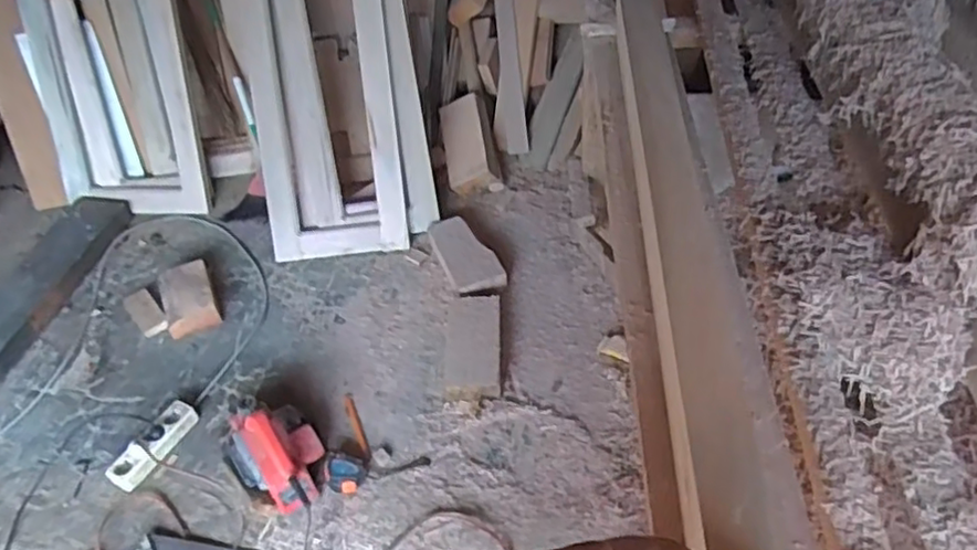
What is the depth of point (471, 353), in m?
1.617
